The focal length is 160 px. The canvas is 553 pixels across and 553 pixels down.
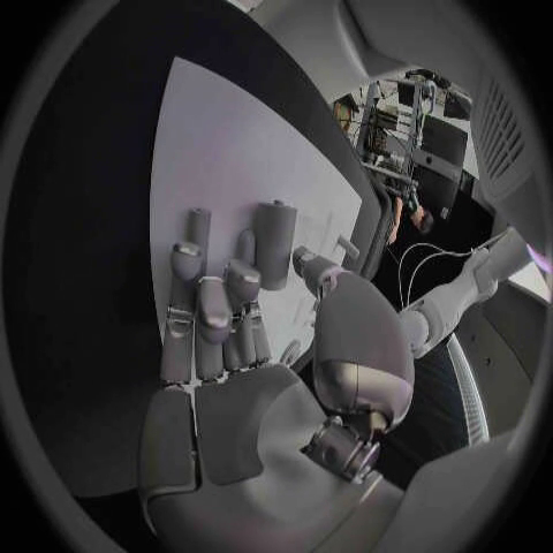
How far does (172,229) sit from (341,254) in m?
0.324

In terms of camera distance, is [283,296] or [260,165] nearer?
[260,165]

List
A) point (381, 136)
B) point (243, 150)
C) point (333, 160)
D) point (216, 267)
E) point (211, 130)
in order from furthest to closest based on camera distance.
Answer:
point (381, 136)
point (333, 160)
point (216, 267)
point (243, 150)
point (211, 130)

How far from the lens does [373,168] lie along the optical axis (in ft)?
2.733

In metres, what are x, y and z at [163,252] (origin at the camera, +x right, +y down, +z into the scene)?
(-0.073, -0.012, 0.088)

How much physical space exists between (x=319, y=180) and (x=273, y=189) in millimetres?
77

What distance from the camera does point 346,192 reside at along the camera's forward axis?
237 millimetres

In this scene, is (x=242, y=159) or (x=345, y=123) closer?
(x=242, y=159)

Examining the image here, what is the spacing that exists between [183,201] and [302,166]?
0.118m

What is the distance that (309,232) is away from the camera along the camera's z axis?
0.645ft

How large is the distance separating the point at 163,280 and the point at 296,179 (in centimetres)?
14.1

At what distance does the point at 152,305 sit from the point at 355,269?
60.0 centimetres

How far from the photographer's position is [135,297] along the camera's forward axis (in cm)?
8.6

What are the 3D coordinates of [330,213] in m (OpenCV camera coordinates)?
(0.088, -0.075, 0.219)

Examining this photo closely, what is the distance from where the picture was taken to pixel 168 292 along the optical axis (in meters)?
0.100

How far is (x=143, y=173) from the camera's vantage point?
6.3 centimetres

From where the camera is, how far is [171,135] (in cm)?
6.3

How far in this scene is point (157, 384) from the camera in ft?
0.384

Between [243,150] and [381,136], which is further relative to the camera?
[381,136]

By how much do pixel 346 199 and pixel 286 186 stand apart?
164mm

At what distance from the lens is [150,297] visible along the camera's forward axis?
0.094 meters

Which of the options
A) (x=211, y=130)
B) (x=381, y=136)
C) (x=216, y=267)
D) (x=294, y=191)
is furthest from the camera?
(x=381, y=136)

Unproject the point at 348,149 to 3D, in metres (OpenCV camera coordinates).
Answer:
(0.121, -0.161, 0.197)
